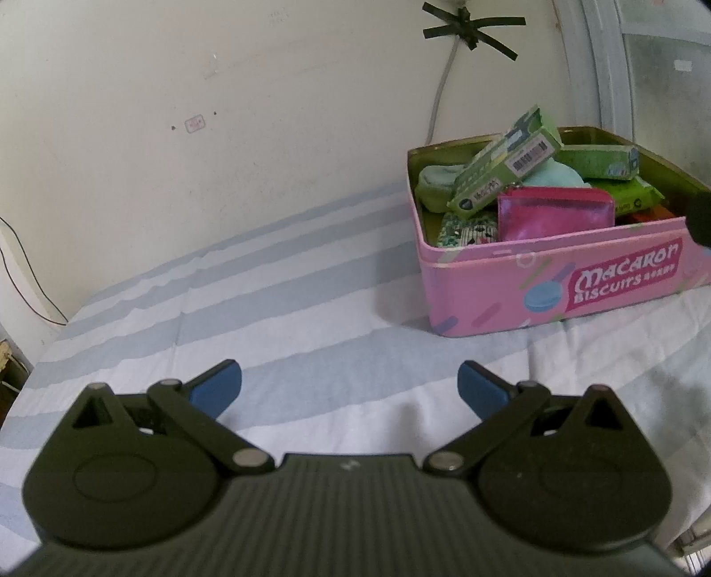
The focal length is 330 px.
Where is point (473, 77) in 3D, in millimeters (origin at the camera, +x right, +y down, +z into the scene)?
(224, -384, 463)

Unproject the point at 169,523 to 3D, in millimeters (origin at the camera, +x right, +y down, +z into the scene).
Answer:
(-30, 39, 39)

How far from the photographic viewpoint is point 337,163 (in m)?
0.527

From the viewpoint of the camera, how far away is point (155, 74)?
0.379 metres

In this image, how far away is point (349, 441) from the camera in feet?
0.575

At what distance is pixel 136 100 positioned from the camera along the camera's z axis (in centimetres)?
39.5

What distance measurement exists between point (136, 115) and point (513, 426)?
619 mm

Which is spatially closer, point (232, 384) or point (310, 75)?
point (232, 384)

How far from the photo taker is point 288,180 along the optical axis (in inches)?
20.89

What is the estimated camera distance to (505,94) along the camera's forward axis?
0.482 metres

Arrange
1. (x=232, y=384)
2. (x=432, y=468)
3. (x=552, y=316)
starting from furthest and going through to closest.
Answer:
(x=552, y=316) > (x=232, y=384) > (x=432, y=468)

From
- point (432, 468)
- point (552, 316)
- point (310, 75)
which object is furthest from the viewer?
point (310, 75)

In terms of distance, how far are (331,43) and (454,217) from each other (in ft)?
1.198

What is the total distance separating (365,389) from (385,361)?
0.085 ft

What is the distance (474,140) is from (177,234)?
0.517 m

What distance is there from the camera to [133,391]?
0.864 ft

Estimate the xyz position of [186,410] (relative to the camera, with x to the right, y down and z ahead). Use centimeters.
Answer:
(-4.4, 3.2, 7.7)

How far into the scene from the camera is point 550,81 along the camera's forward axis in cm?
46.5

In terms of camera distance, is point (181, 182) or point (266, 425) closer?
point (266, 425)

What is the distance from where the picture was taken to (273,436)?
191 mm

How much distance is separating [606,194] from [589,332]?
10.1 centimetres

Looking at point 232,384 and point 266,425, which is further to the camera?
point 266,425

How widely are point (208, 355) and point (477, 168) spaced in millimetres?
301
